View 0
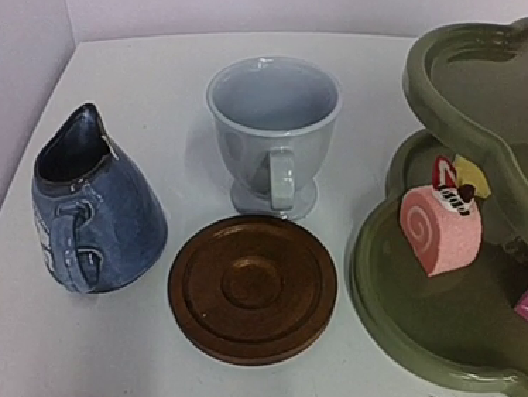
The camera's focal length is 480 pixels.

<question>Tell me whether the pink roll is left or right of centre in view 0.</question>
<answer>right</answer>
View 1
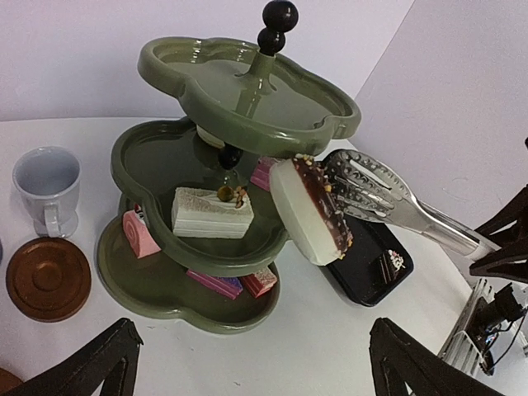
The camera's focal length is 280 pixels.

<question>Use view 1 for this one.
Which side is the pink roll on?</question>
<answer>left</answer>
